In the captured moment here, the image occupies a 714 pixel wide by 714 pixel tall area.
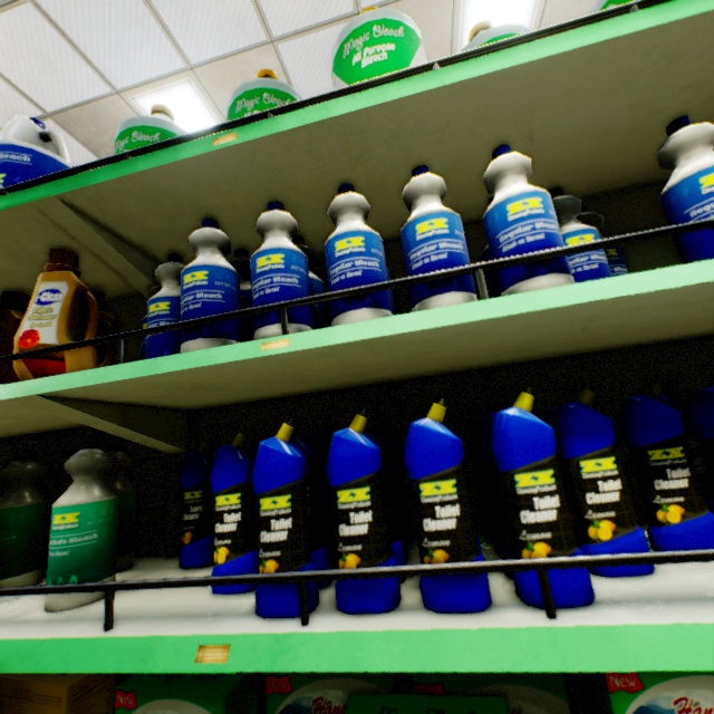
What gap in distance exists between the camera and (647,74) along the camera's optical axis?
2.87ft

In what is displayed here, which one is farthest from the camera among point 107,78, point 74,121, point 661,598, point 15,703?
point 74,121

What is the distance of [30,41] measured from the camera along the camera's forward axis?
330 centimetres

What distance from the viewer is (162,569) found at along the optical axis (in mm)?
1209

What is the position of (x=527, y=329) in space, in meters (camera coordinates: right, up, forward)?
(0.40, 0.06, 0.83)

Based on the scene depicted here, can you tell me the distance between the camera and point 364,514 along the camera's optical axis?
0.77 metres

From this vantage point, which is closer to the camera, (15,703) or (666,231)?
(666,231)

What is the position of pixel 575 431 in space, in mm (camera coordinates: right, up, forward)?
(508, -173, 831)

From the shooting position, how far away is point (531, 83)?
864 millimetres

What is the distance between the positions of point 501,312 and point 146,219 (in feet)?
3.77

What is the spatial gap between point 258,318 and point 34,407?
77 centimetres

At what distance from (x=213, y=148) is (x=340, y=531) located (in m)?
1.01

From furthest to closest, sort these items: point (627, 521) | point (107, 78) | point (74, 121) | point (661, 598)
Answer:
1. point (74, 121)
2. point (107, 78)
3. point (627, 521)
4. point (661, 598)

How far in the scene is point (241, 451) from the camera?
102cm

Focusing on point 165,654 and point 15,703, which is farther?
point 15,703

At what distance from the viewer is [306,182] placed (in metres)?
1.10

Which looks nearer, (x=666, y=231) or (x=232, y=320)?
(x=666, y=231)

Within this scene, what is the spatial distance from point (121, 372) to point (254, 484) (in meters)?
0.43

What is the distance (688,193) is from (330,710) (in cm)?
152

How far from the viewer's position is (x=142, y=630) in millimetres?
771

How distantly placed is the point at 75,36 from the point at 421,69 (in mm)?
4258

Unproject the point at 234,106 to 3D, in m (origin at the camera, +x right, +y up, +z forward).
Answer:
(-0.41, 0.85, 1.21)

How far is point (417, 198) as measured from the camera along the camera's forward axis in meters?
0.93
